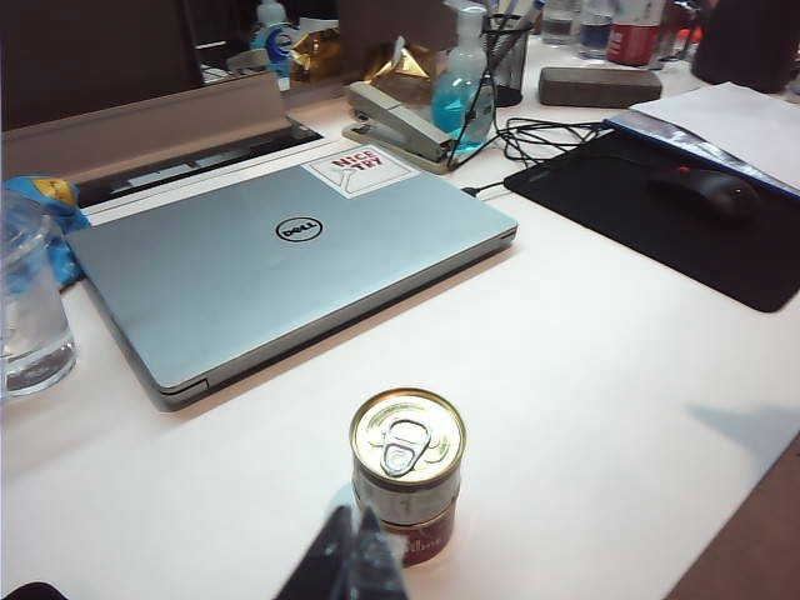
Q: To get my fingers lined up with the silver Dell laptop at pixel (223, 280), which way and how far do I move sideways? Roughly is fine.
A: Roughly 13 centimetres left.
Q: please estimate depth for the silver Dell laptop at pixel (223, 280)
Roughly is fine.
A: Estimated at 43 centimetres.
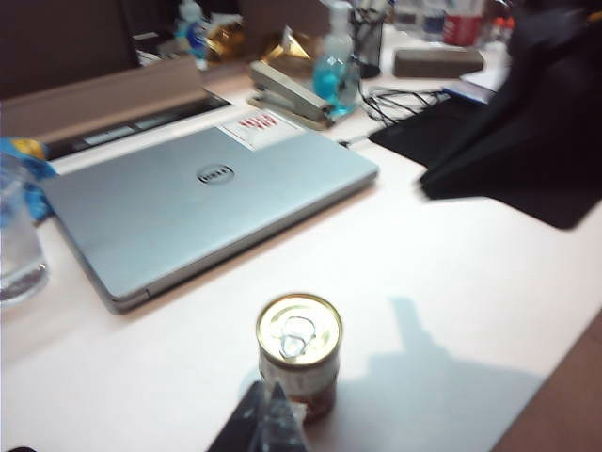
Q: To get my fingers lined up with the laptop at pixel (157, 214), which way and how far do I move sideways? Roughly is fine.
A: Roughly 14 centimetres left.
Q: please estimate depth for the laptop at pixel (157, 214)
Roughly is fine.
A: Estimated at 43 centimetres.
